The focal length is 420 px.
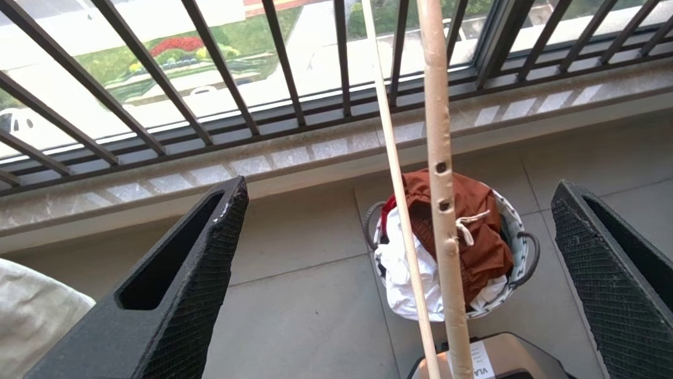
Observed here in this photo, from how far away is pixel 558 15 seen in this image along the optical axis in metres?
0.956

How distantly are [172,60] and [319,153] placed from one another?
0.454m

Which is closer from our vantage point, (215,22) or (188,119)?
(215,22)

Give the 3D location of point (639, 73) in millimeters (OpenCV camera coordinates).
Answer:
(918, -353, 1222)

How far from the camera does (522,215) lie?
1376mm

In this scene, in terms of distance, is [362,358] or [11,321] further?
[362,358]

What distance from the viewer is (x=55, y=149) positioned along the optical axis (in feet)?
3.713

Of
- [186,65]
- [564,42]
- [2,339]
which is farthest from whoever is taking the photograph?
[564,42]

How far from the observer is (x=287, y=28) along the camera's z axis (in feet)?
2.826

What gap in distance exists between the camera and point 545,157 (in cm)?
143.3

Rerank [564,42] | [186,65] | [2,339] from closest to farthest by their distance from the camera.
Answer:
[2,339]
[186,65]
[564,42]

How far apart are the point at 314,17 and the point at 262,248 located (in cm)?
77.6

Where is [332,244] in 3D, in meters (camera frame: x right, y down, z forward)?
(-0.013, 0.181, 1.373)

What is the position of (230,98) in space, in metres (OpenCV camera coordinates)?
(-0.258, -0.221, 1.055)

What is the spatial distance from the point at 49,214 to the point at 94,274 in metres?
0.299

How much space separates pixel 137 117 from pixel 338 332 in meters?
0.823

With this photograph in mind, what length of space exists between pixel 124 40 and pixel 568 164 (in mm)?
1361

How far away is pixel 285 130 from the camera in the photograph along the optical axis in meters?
1.163

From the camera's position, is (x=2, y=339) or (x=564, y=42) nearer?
(x=2, y=339)

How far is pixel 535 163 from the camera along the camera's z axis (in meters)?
1.429

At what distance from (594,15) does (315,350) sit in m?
1.190

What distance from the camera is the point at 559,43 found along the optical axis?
115.1 centimetres

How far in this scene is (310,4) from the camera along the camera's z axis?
812 mm
